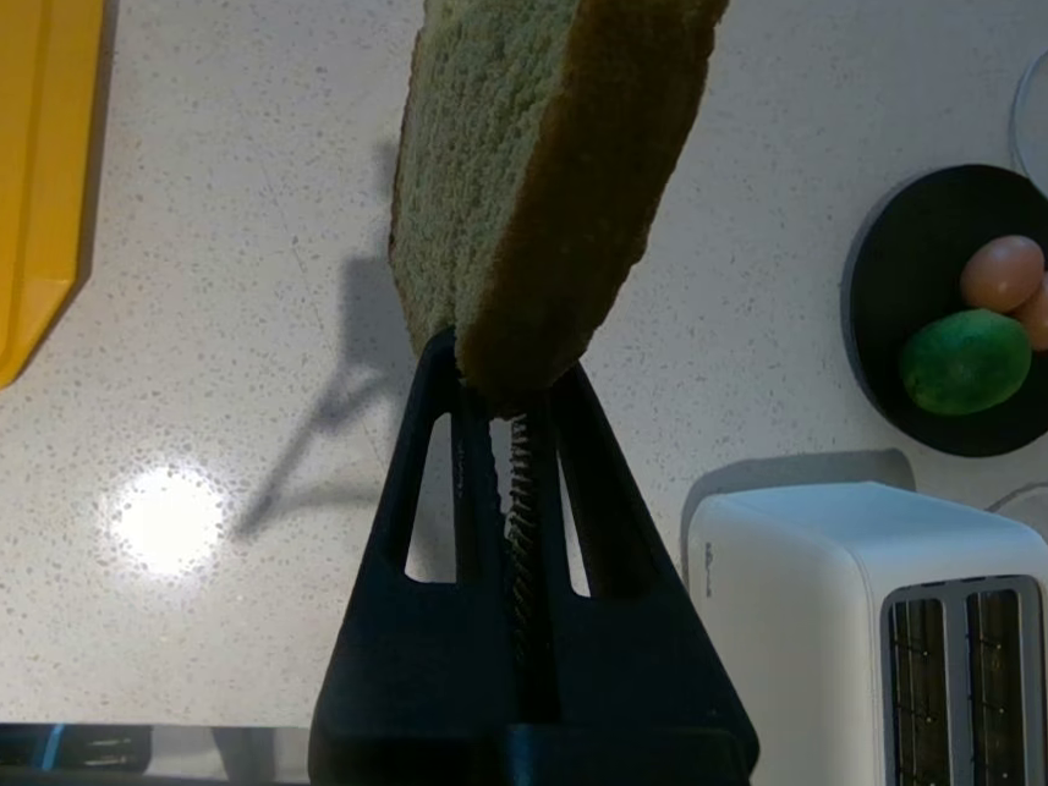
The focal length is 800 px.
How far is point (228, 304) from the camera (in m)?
0.467
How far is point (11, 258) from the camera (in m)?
0.443
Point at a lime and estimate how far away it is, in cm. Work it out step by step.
Pixel: (965, 362)
Edges: (945, 316), (986, 411)
Apparent span = √((986 - 945)² + (411 - 316)²) = 103 px
True span ≈ 6.5 cm
Depth = focal length · true span / apparent span = 800 · 6.5 / 103 = 50.5 cm
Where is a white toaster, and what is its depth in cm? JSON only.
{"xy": [807, 610], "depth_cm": 39.4}
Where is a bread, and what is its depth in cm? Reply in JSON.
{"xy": [538, 157], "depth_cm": 7.3}
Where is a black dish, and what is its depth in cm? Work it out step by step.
Pixel: (893, 317)
Edges: (952, 166), (988, 456)
Apparent span = √((988 - 952)² + (456 - 166)²) = 292 px
True span ≈ 20.3 cm
Depth = focal length · true span / apparent span = 800 · 20.3 / 292 = 55.6 cm
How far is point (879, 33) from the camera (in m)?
0.550
